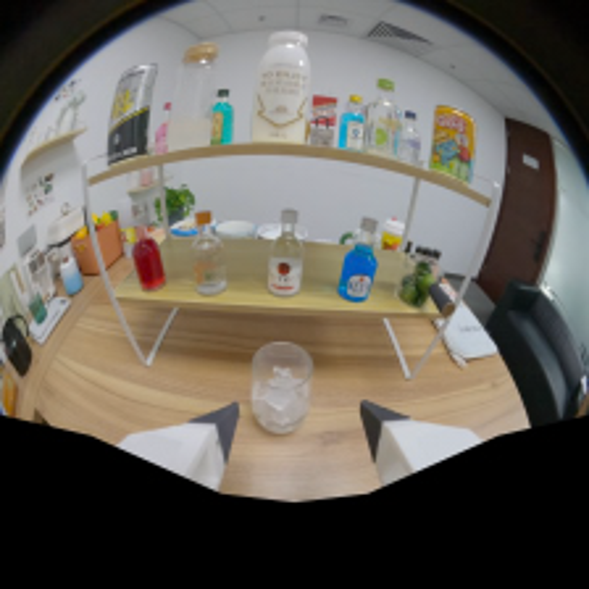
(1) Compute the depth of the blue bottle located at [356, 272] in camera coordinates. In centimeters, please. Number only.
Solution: 24.9
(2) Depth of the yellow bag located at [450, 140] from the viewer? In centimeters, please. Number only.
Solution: 14.8
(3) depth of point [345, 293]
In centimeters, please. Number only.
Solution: 26.9
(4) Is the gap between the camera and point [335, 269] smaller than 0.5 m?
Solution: yes
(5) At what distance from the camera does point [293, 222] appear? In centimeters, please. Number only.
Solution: 22.9
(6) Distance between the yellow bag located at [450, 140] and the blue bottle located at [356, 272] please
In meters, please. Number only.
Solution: 0.191
